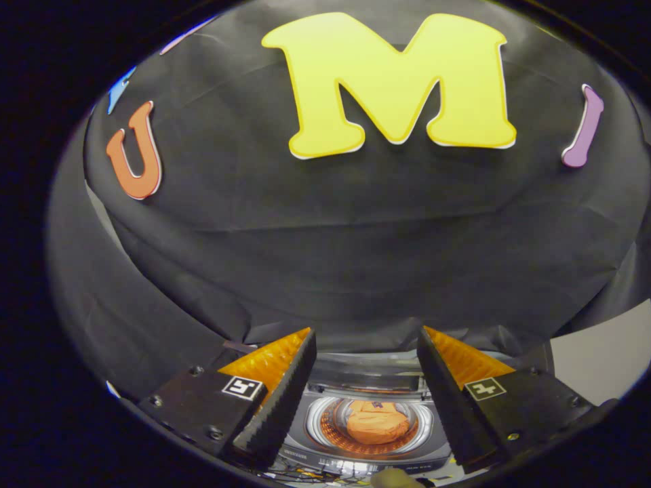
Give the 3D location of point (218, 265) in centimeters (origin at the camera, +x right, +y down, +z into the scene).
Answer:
(-33.0, 7.1, 60.6)

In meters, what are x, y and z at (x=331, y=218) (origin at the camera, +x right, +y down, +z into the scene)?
(0.012, -0.056, 0.421)

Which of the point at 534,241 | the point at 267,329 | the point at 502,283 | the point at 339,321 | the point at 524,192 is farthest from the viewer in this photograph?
the point at 267,329

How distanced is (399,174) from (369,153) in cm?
6.6

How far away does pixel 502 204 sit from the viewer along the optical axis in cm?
32.1

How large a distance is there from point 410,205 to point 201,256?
1.940ft

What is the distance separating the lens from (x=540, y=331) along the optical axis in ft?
1.66

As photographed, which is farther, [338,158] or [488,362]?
[338,158]

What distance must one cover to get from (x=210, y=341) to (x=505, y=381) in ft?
3.60

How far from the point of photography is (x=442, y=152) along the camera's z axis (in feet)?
0.92

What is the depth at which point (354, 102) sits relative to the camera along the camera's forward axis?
0.820 ft

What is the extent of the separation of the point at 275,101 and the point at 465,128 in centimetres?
29.9

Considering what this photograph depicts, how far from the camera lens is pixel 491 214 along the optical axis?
1.131 feet

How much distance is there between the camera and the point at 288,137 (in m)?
0.31

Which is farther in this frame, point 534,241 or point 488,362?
point 534,241

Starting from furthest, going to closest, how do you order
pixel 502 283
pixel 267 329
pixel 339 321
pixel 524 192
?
pixel 267 329 → pixel 339 321 → pixel 502 283 → pixel 524 192

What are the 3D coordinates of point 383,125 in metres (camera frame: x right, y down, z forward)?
(0.075, -0.202, 0.268)

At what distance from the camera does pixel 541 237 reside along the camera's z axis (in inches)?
13.68

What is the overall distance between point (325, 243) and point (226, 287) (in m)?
0.45

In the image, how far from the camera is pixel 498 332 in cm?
65.7

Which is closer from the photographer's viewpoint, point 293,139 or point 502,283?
point 293,139

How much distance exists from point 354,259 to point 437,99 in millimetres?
409

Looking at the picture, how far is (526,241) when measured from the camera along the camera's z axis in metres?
0.37
